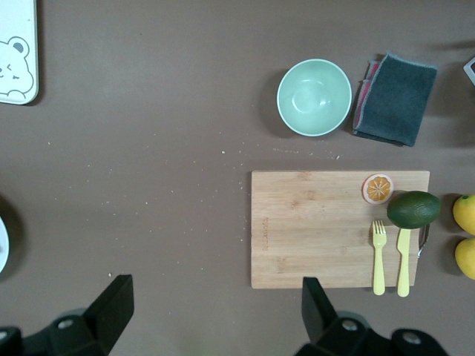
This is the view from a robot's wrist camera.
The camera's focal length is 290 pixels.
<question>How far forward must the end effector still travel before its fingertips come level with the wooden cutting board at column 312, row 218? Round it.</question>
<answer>About 15 in.</answer>
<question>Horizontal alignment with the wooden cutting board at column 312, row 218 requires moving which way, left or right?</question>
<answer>Right.</answer>
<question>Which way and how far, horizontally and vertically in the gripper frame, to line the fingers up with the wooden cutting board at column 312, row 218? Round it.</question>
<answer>Right 6 in, then down 2 in.</answer>
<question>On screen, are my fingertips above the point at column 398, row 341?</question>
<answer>Yes.</answer>
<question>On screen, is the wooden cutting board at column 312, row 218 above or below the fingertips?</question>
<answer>Above.</answer>
